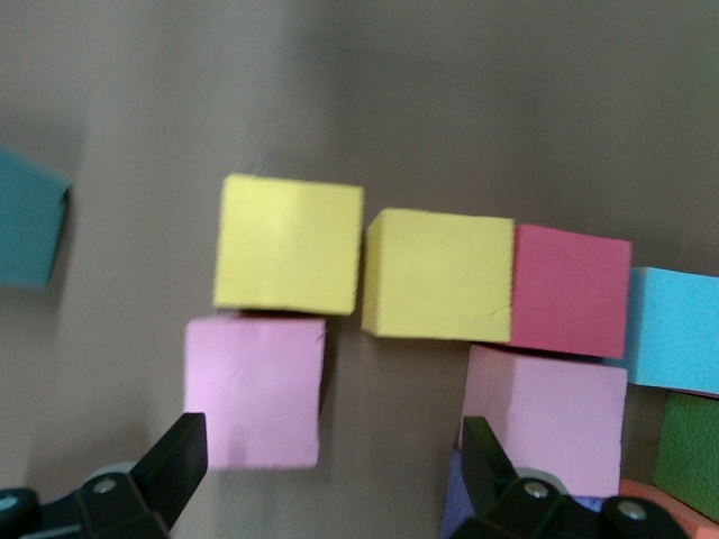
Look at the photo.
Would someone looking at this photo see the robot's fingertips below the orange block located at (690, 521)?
no

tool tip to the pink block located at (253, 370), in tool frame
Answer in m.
left: 0.037, up: 0.019 and forward: 0.026

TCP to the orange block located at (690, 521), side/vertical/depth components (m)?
right: 0.175, down: 0.067 and forward: 0.049

